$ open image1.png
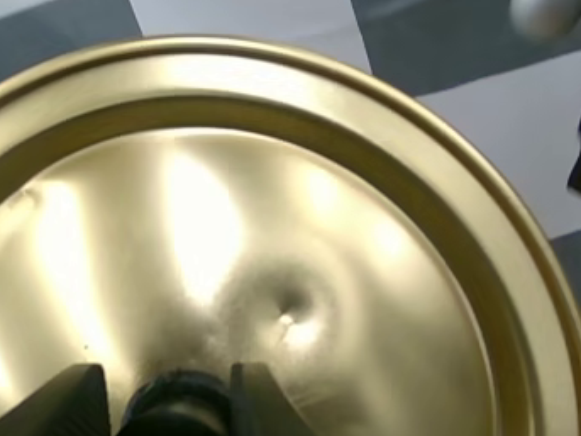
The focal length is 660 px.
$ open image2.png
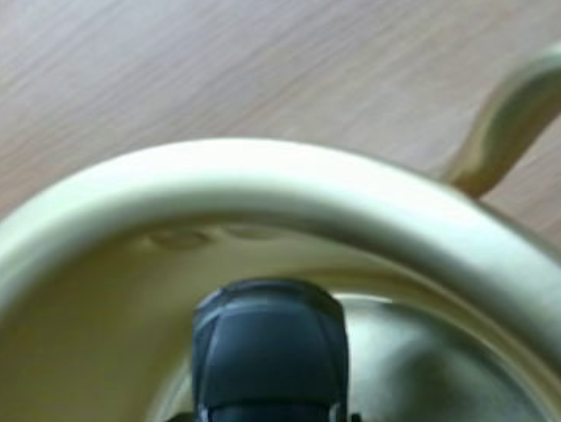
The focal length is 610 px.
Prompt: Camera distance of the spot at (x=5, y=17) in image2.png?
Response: 22.3 cm.

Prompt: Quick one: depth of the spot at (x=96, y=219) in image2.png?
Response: 10.7 cm.

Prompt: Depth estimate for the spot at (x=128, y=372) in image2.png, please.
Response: 15.7 cm.

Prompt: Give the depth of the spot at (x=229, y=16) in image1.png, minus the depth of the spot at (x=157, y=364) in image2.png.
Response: 32.8 cm.

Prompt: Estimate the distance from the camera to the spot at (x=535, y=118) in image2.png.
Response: 13.7 cm.

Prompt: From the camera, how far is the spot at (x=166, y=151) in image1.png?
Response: 15.9 cm.

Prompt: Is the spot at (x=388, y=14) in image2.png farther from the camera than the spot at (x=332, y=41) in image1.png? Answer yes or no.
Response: No.

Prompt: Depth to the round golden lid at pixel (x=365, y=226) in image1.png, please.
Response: 15.9 cm.

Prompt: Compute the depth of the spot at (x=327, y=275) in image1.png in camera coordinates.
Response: 15.8 cm.

